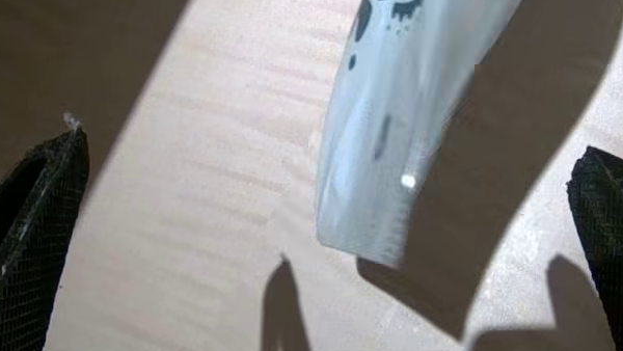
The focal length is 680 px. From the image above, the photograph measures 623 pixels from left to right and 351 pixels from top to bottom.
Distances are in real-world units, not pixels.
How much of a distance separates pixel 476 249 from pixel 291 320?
0.071 metres

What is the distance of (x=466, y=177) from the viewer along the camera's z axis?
244 millimetres

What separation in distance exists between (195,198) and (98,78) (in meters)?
0.076

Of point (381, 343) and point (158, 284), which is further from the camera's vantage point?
point (158, 284)

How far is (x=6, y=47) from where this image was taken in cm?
31.4

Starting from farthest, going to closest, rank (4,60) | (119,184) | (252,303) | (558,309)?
(4,60) → (119,184) → (252,303) → (558,309)

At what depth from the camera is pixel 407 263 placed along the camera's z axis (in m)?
0.243

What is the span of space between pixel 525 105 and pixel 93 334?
189 mm

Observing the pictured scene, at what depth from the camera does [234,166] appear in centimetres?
26.8

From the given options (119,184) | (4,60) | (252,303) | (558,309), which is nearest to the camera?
(558,309)

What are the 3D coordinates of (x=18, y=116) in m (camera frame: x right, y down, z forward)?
(-0.135, -0.027, 0.303)

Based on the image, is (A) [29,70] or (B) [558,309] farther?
(A) [29,70]

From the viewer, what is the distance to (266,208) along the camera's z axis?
0.261m

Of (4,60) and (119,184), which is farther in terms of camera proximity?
(4,60)

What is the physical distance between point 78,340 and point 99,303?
17mm

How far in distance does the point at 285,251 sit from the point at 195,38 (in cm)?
10.1

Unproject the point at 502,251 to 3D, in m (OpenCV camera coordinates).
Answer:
(0.065, 0.027, 0.237)

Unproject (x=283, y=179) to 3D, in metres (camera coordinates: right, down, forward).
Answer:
(-0.011, 0.002, 0.262)

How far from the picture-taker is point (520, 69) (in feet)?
0.812

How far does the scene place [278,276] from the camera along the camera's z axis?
254 mm

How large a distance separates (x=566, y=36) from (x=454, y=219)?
3.03 inches

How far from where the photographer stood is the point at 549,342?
22.8cm

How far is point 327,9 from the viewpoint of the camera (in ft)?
0.896
